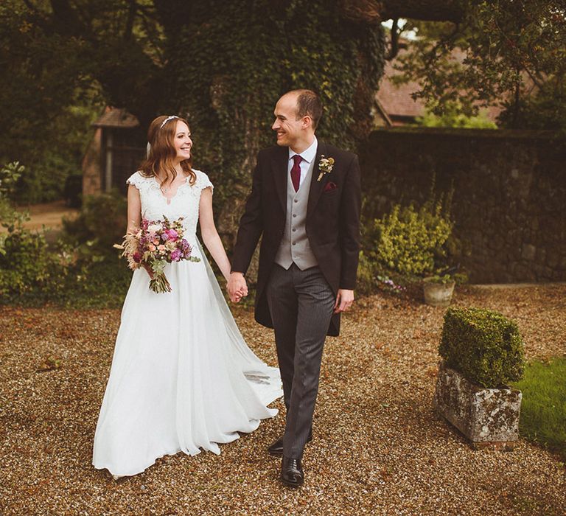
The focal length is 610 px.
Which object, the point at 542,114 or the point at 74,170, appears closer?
the point at 542,114

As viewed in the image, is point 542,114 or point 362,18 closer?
point 362,18

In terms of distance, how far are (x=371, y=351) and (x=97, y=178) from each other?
2122 cm

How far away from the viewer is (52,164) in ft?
92.7

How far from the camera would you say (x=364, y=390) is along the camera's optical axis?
5.26 metres

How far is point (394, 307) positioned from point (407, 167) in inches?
226

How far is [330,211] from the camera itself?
3.60 meters

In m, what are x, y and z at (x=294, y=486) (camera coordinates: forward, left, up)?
(3.58, -0.07, -1.34)

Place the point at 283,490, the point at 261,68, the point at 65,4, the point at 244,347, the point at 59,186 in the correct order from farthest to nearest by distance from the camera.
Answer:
the point at 59,186 > the point at 65,4 > the point at 261,68 > the point at 244,347 > the point at 283,490

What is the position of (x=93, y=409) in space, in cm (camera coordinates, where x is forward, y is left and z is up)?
(473, 147, -118)

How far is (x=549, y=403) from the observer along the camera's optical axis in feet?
15.8

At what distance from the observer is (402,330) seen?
7.30 metres

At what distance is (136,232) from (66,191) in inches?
966

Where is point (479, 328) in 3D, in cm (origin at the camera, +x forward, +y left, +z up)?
(427, -138, -49)

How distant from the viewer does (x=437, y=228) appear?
9617 mm

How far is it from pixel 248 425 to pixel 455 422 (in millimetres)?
1504

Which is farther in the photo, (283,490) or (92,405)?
(92,405)

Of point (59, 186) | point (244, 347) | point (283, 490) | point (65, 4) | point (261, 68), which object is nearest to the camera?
point (283, 490)

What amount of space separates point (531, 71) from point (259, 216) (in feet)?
27.8

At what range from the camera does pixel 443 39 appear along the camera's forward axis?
1034cm

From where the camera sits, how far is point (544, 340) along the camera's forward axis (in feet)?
22.7

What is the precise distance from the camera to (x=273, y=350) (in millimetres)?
6309

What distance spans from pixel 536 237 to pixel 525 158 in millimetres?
1420
